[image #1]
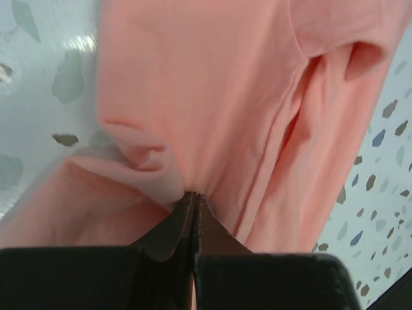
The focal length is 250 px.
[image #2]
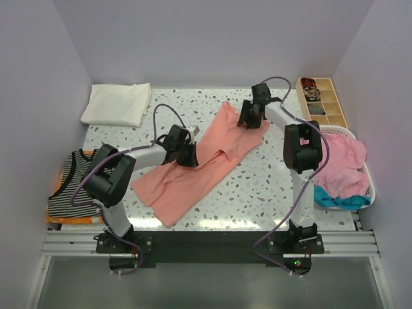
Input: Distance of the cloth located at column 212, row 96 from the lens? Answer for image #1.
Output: 141 millimeters
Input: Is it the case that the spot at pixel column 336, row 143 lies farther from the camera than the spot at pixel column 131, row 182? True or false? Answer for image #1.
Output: True
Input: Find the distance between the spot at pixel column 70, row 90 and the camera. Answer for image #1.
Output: 112 millimeters
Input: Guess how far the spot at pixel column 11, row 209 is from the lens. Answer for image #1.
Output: 114 millimeters
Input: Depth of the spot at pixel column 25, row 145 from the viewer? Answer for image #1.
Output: 110 millimeters
